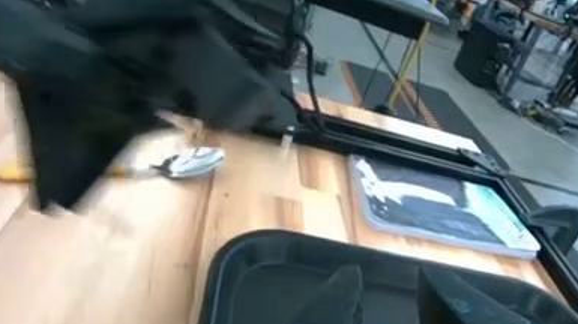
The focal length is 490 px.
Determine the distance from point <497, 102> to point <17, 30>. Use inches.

The segment joining point <497, 102> and point <17, 30> has a length of 182.1 in.

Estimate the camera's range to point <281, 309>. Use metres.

Point <281, 309> is at a depth of 0.369 m.

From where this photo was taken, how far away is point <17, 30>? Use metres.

From the viewpoint of this photo, point <17, 30> is 0.202 m away.

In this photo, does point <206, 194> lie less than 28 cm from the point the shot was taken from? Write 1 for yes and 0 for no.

0

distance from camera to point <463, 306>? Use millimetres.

The depth of point <463, 306> is 78 mm.

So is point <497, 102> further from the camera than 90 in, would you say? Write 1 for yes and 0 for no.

1

